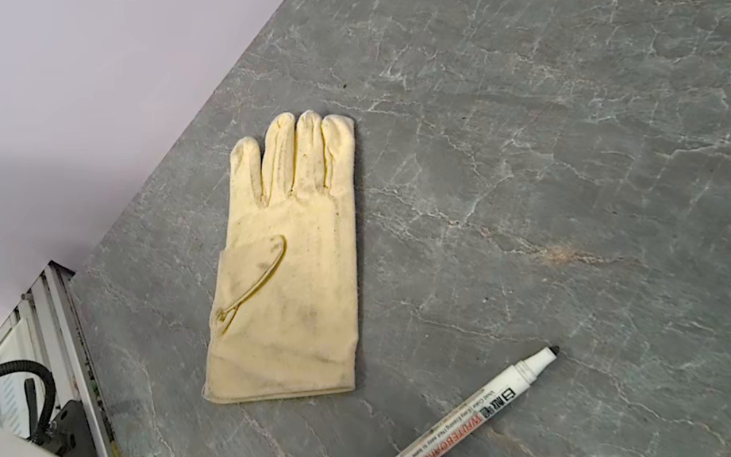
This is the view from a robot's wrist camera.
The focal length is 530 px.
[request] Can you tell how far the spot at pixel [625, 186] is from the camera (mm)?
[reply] The spot at pixel [625, 186] sits 339 millimetres from the camera.
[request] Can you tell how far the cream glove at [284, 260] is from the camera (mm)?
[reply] The cream glove at [284, 260] sits 426 millimetres from the camera.
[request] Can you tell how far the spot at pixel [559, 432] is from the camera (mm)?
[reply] The spot at pixel [559, 432] sits 294 millimetres from the camera.
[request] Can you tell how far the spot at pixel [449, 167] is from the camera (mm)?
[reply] The spot at pixel [449, 167] sits 401 millimetres from the camera.
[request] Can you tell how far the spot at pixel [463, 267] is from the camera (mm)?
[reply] The spot at pixel [463, 267] sits 359 millimetres from the camera.
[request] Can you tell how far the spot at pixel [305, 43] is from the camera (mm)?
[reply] The spot at pixel [305, 43] sits 550 millimetres from the camera.
